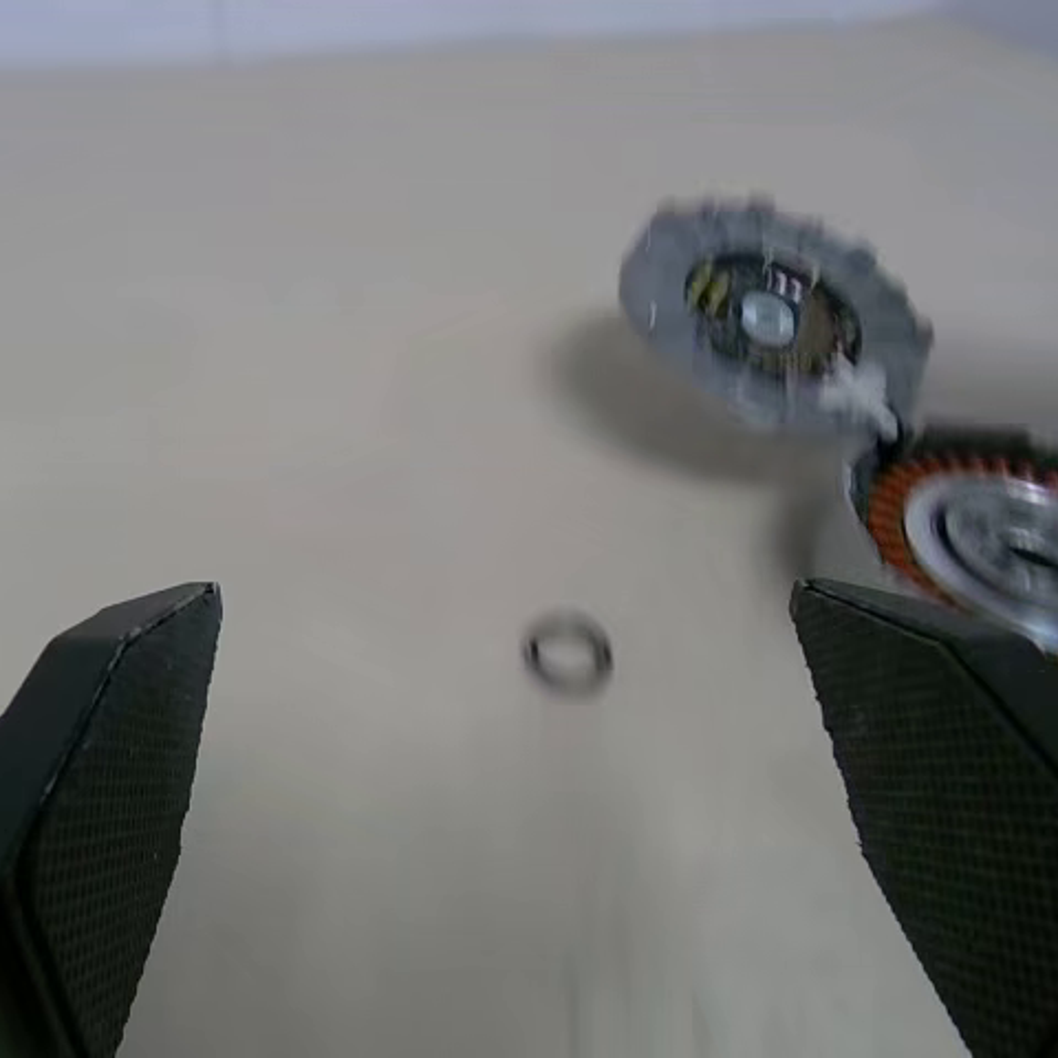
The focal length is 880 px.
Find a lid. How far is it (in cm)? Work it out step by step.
Pixel: (785, 318)
Edge pixels: (635, 246), (917, 393)
Size in the image = sqrt((917 - 635)^2 + (393 - 246)^2) = 318 px
True size: about 8.5 cm
Depth = focal length * true size / size in the image = 880 * 8.5 / 318 = 23.5 cm
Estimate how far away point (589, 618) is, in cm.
20.7
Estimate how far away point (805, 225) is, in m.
0.265
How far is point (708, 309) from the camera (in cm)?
24.0
